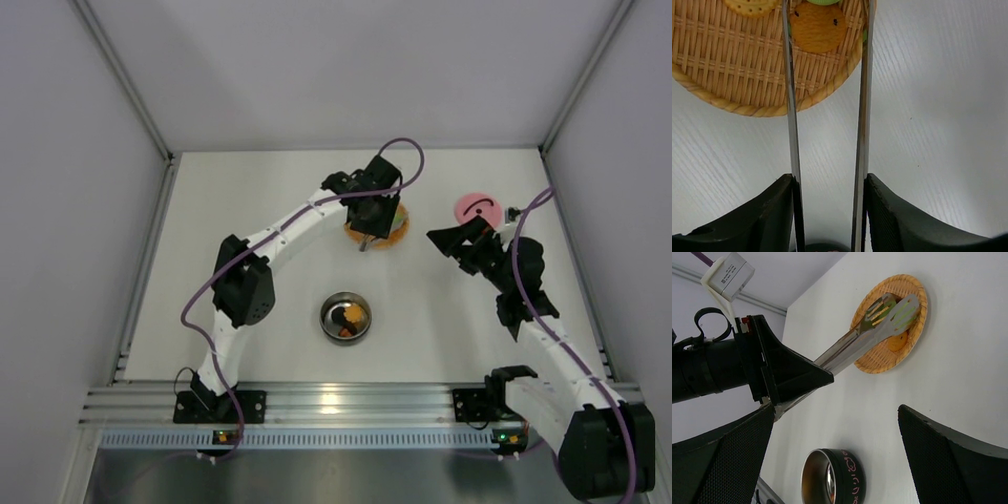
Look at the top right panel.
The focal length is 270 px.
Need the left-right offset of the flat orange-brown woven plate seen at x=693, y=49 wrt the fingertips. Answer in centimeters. left by 10.7
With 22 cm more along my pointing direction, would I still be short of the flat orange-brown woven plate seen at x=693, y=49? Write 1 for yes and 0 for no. 0
